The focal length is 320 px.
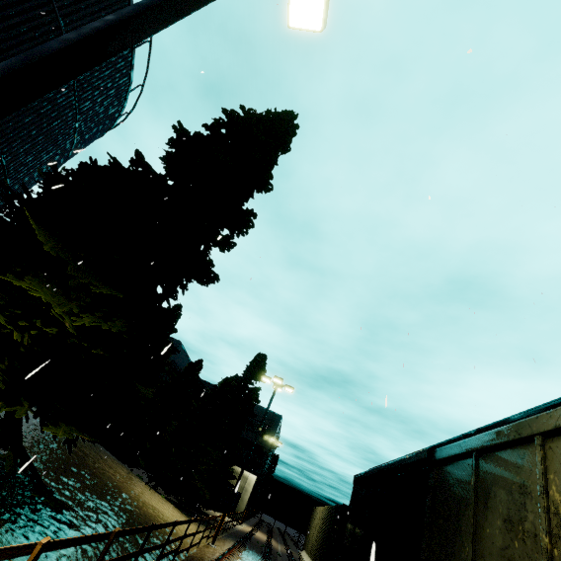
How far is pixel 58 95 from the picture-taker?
31.3ft

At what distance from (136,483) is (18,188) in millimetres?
18356

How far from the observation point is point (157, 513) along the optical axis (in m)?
15.7

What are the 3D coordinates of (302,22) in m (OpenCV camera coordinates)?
(0.38, -4.76, 5.78)

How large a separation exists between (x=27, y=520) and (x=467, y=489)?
28.8 ft

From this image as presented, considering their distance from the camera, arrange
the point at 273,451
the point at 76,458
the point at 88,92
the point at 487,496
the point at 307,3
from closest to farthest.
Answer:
the point at 487,496 < the point at 307,3 < the point at 88,92 < the point at 76,458 < the point at 273,451

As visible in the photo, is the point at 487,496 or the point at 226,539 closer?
the point at 487,496

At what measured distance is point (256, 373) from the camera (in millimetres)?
31848

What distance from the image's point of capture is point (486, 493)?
14.0ft

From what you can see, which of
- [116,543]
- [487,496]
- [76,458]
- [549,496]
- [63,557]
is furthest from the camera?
[76,458]

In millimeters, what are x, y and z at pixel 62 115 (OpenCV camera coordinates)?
(-7368, -5563, 10224)

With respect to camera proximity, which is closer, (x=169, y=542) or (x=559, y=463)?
(x=559, y=463)

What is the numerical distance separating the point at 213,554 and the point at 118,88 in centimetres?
2177

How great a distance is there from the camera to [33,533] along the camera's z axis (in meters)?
6.44

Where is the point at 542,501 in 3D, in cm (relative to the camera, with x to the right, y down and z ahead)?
(260, 220, 331)

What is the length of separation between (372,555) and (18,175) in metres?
13.7

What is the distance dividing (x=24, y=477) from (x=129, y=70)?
14.3m

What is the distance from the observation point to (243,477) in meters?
42.0

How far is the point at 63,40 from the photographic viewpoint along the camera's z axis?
2.00 metres

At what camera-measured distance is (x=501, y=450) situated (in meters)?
4.27

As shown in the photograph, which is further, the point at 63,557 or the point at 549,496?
the point at 63,557

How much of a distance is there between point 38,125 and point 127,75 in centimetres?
449

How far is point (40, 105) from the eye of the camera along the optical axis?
914 centimetres
